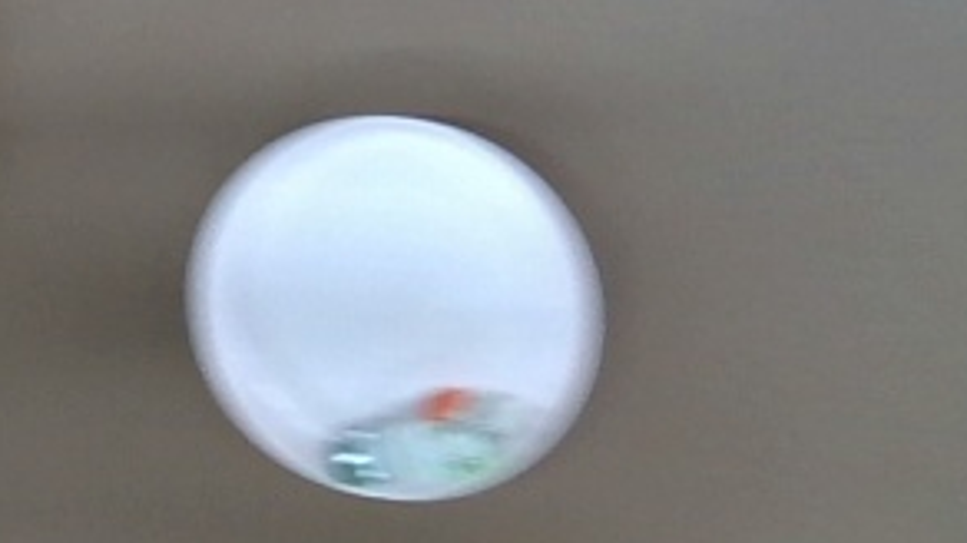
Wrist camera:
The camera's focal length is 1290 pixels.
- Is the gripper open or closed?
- No gripper in view
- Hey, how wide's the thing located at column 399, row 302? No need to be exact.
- 8 inches
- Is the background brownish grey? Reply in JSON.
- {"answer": "yes"}
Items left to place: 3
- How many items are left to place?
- There are 3 items left to place.
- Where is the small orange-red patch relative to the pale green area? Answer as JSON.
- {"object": "orange-red patch", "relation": "at the upper edge of", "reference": "pale green area"}
